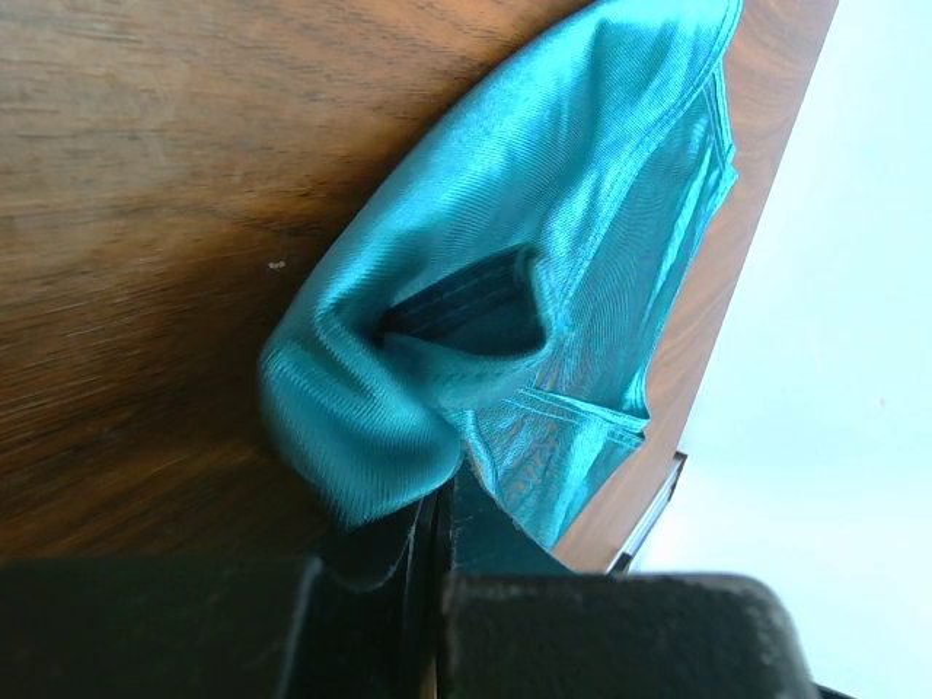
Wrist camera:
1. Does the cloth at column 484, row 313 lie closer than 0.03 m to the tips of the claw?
Nope.
